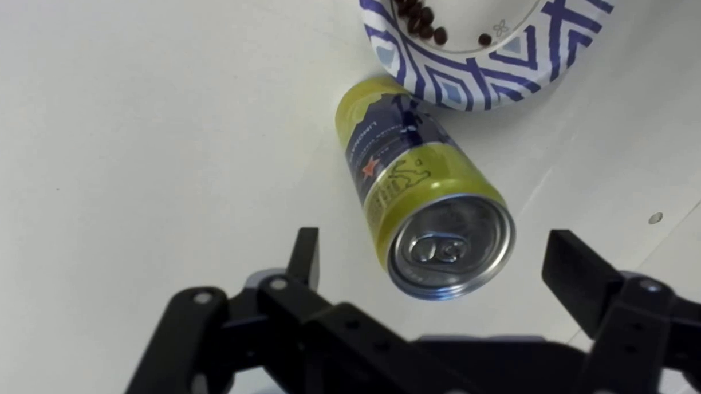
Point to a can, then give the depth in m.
(405, 160), 0.18 m
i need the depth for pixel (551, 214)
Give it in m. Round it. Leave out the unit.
0.37
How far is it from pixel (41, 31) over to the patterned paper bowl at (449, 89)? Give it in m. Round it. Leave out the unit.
0.23
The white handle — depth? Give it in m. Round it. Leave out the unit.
Not in view
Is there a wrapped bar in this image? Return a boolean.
False
